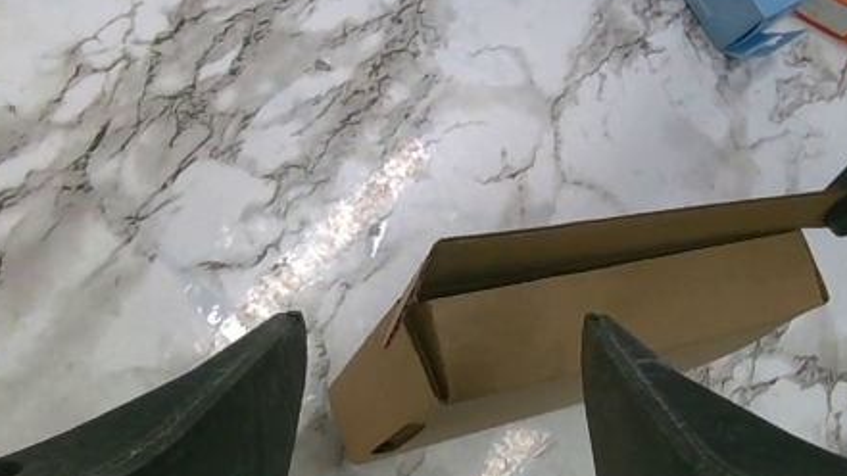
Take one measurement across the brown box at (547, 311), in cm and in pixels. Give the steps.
Real size ~ 14.0 cm
Opposite edges: (346, 367), (803, 240)
Size in pixels = sqrt((803 - 346)**2 + (367 - 240)**2) = 474 px
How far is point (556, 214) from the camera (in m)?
0.310
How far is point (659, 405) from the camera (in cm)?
9.6
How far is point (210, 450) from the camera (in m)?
0.094
